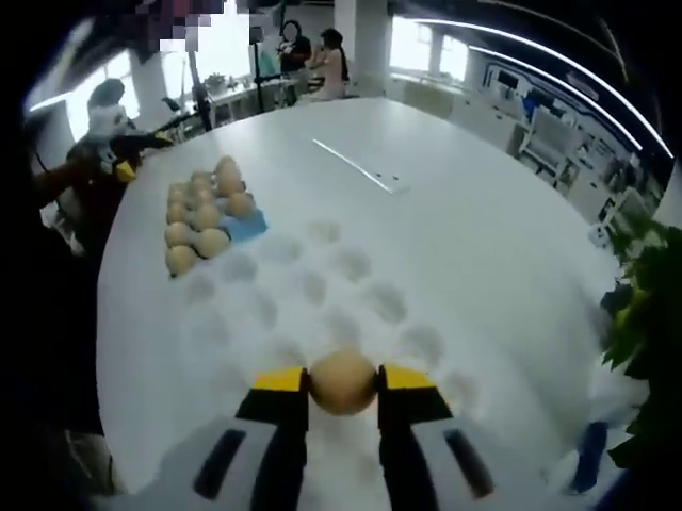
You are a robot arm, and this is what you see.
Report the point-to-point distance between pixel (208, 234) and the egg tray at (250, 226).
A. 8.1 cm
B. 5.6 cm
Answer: B
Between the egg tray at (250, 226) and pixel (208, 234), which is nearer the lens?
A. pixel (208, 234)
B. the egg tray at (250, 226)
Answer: A
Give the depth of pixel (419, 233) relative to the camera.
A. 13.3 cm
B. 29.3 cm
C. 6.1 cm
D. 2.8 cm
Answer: B
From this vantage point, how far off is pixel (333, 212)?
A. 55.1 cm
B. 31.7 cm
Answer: B
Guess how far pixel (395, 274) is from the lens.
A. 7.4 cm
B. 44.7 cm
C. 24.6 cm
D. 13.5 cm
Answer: C
